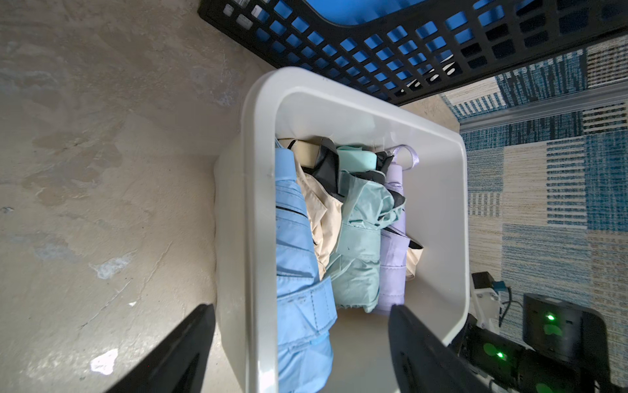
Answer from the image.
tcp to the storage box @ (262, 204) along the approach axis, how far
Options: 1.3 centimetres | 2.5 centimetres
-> 2.5 centimetres
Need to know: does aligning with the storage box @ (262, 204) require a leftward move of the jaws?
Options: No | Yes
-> Yes
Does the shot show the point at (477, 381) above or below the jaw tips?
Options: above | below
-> below
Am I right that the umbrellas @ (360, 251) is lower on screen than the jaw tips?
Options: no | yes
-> no
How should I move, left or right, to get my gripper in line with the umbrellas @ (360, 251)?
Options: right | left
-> right
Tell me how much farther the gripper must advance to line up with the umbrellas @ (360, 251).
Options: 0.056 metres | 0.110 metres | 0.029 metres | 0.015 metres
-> 0.110 metres
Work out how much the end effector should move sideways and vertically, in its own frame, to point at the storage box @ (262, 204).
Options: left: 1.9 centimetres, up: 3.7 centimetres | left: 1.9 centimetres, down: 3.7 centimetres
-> left: 1.9 centimetres, up: 3.7 centimetres
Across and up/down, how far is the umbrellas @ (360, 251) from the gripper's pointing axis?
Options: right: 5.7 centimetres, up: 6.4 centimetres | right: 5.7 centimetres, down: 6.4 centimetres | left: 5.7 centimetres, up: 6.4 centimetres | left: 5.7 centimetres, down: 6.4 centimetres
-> right: 5.7 centimetres, down: 6.4 centimetres
